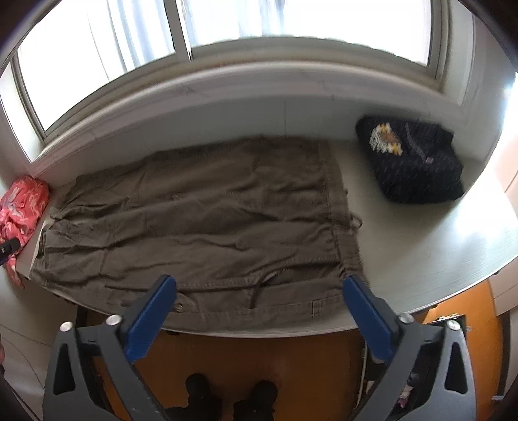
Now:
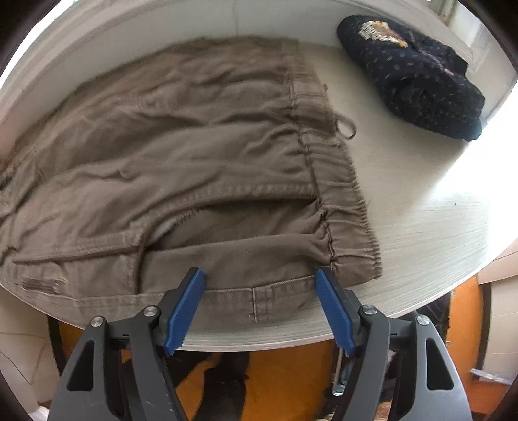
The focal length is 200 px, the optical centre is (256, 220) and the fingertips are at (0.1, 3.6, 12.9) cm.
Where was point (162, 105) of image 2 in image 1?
[254, 205]
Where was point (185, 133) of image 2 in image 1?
[271, 225]
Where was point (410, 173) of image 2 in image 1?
[397, 240]
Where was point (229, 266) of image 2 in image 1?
[301, 292]
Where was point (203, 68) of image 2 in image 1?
[273, 176]
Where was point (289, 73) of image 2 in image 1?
[326, 182]
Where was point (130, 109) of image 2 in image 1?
[234, 204]
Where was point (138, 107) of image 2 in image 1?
[237, 202]
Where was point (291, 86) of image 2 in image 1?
[327, 195]
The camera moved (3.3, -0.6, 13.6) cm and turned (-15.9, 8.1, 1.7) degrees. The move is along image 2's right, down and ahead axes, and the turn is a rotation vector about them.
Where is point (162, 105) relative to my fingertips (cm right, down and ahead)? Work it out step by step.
Match in image 1: (254, 205)
Lens distortion: too large to triangulate
Depth by eye ≈ 13.8 cm
Right of the camera ≈ -8.2 cm
Down from the camera ≈ -10.0 cm
From the fingertips = (right, down, depth) − fingertips = (-8.2, -10.0, 13.8) − (0.1, 3.6, 12.9) = (-8.3, -13.6, 0.9) cm
Between the fingers? no
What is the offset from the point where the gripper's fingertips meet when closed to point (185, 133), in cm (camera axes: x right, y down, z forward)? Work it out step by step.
Match in image 1: (271, 225)
Lens distortion: too large to triangulate
Depth by eye ≈ 13.6 cm
Right of the camera ≈ -5.5 cm
Down from the camera ≈ -6.7 cm
From the fingertips = (right, down, depth) − fingertips = (-5.5, -6.7, 13.6) − (0.1, 3.6, 12.9) = (-5.6, -10.3, 0.7) cm
Between the fingers? no
